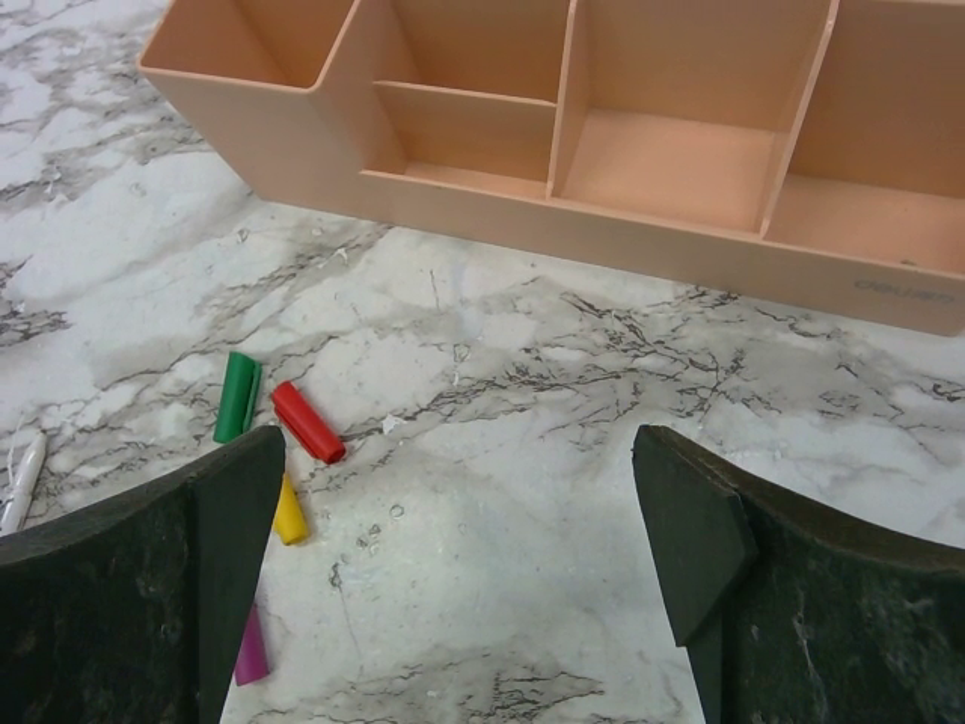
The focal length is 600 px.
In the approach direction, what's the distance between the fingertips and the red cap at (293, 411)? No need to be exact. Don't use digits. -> seven centimetres
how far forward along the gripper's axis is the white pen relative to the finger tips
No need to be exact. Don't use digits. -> six centimetres
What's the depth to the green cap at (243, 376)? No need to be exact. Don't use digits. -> twenty-seven centimetres
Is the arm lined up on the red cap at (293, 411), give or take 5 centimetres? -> nope
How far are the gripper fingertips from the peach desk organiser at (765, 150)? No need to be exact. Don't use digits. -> eighteen centimetres
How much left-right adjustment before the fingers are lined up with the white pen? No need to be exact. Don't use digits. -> twenty-one centimetres to the left
